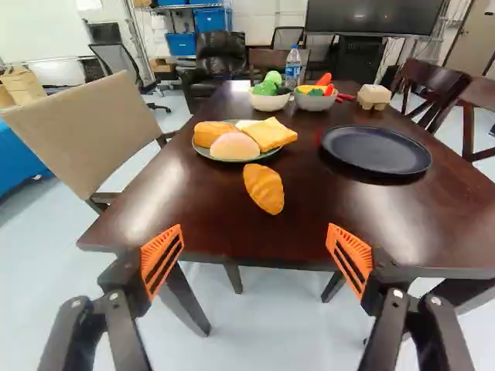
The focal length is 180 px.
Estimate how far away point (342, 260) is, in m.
0.151
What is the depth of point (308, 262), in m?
0.257
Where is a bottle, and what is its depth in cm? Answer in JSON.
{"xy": [293, 66], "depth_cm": 74.3}
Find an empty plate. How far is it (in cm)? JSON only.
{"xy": [377, 149], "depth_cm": 48.8}
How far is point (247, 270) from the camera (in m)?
0.999
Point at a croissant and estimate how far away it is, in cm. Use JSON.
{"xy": [264, 188], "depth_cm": 31.8}
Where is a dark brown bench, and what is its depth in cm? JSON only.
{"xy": [332, 216], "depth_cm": 31.5}
